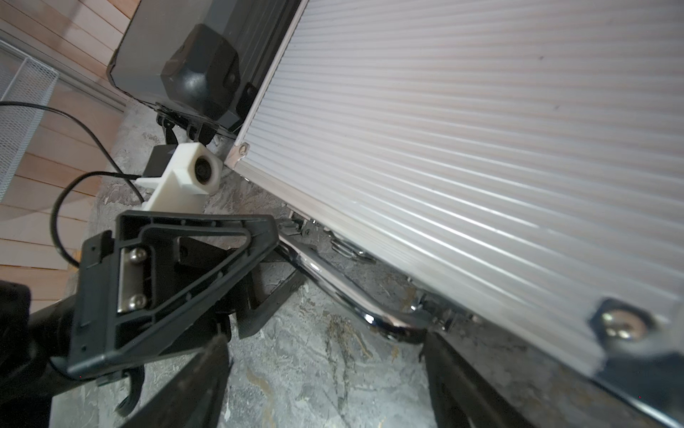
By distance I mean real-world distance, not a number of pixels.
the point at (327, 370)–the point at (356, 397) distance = 0.024 m
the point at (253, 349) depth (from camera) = 0.198 m
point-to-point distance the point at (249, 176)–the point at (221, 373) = 0.105 m
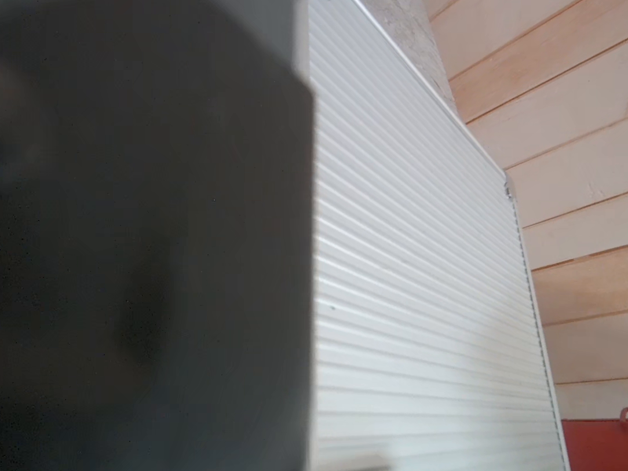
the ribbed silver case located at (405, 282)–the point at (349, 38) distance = 0.080 m
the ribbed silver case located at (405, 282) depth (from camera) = 0.121 m
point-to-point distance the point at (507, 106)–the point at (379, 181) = 0.420 m
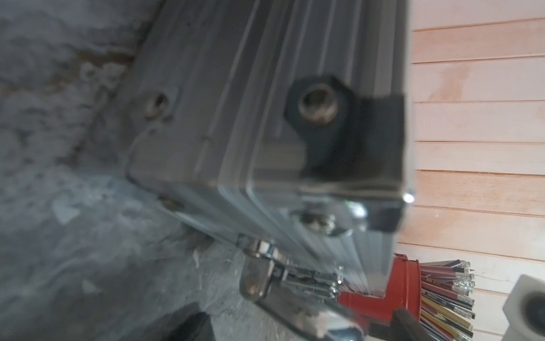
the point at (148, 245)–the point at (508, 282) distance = 0.603 m
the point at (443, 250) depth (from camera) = 0.472 m
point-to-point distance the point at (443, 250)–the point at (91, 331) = 0.558 m
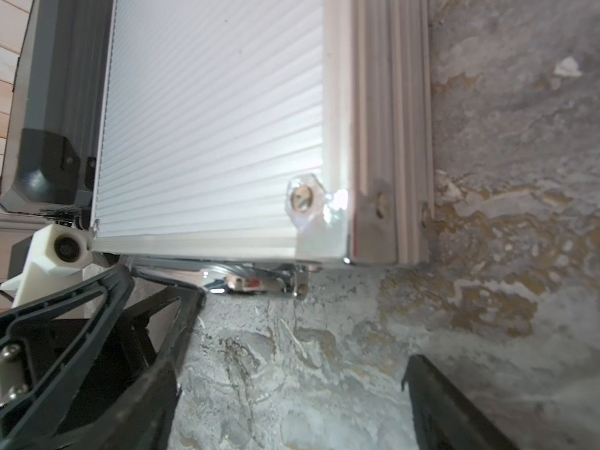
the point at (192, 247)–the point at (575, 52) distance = 0.139 m
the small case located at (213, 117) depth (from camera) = 0.102 m
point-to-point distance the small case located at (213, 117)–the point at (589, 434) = 0.145 m
